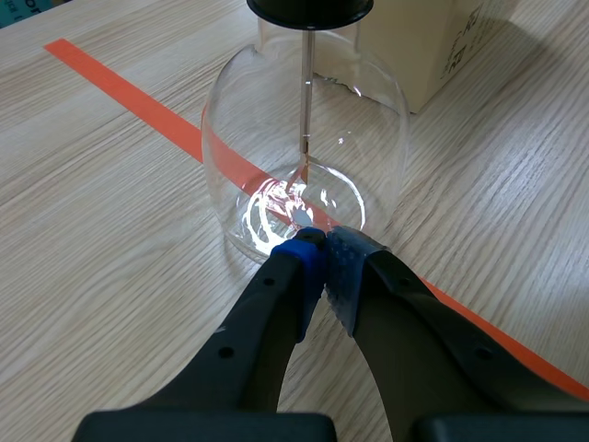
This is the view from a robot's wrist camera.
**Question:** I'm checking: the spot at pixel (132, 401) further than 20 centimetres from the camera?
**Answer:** no

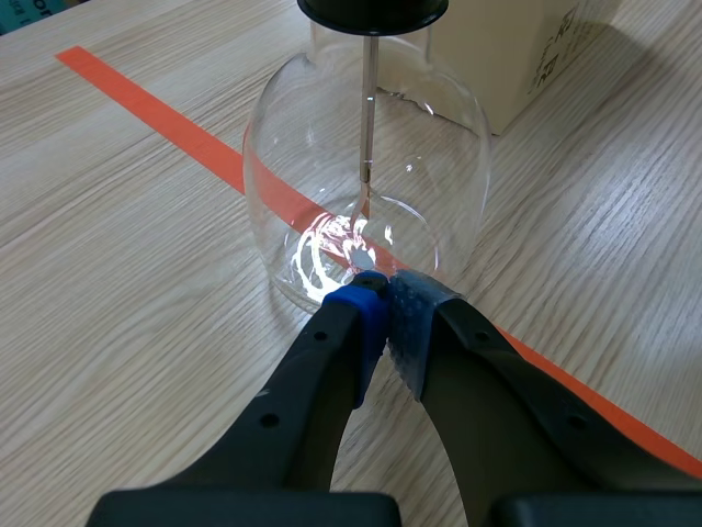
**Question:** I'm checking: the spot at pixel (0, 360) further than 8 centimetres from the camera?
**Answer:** yes

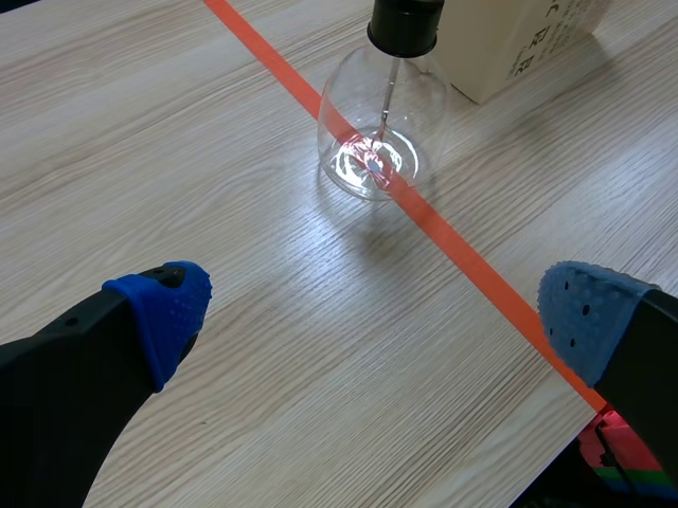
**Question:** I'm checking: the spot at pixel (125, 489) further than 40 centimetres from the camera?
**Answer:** no

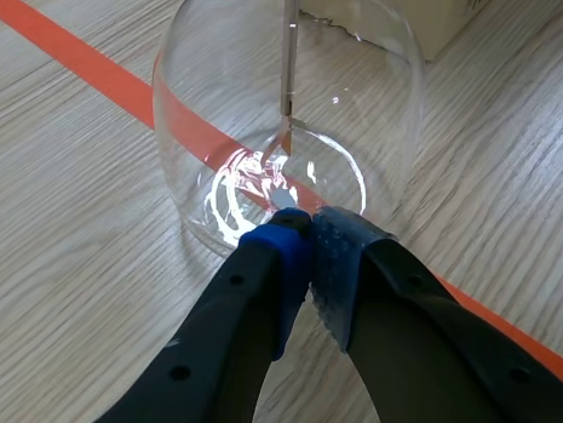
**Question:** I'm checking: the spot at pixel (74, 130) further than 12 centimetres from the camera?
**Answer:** yes

